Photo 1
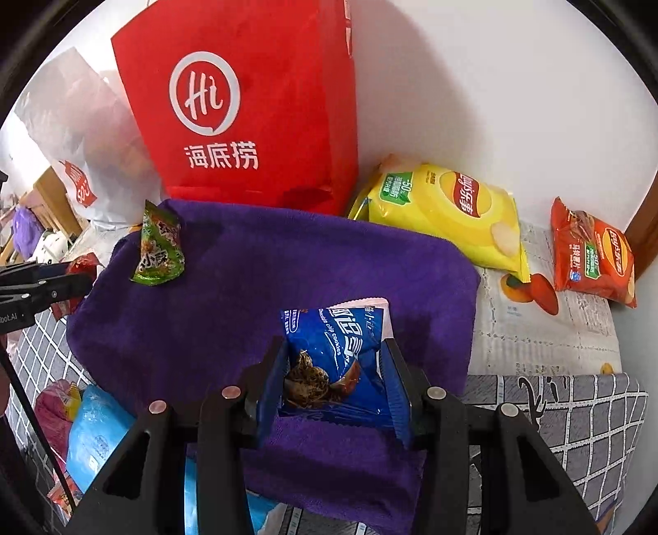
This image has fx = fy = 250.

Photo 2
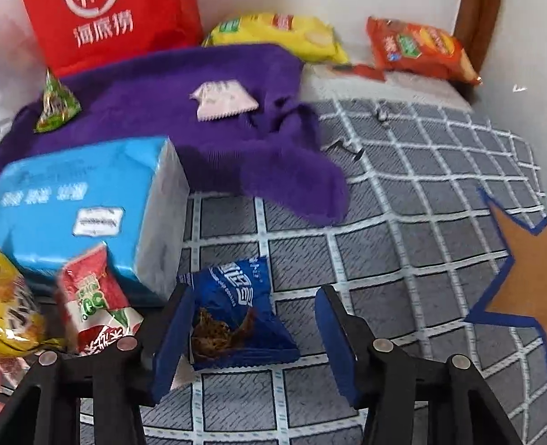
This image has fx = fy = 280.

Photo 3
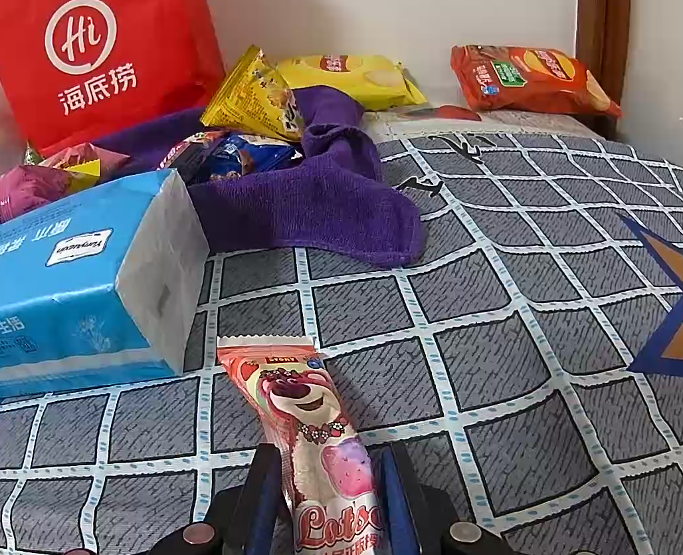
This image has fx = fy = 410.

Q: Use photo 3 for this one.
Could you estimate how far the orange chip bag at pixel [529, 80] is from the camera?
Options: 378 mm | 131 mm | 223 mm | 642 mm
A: 378 mm
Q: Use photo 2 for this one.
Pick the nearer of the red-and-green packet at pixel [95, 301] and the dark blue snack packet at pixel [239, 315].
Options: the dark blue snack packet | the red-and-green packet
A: the red-and-green packet
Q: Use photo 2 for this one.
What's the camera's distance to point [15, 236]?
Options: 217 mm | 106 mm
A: 106 mm
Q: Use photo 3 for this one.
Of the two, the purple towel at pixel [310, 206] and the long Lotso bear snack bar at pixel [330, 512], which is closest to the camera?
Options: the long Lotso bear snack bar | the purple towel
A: the long Lotso bear snack bar
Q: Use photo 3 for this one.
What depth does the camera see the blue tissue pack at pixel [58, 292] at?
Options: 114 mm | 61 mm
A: 114 mm
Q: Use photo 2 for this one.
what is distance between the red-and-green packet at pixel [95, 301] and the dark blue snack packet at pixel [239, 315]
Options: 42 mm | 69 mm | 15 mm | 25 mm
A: 69 mm
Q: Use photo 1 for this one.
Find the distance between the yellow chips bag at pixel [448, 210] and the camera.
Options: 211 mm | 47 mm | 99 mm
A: 211 mm
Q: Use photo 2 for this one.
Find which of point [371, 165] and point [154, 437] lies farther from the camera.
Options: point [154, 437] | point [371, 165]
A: point [371, 165]
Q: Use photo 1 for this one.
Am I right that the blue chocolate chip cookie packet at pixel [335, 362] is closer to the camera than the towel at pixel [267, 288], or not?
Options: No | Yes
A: Yes
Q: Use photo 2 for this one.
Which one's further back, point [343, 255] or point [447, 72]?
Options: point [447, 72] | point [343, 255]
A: point [447, 72]
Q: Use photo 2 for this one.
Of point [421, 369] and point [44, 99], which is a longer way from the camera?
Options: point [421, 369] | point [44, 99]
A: point [44, 99]
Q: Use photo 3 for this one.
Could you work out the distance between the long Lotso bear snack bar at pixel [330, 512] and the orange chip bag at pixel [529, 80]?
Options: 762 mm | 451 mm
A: 451 mm
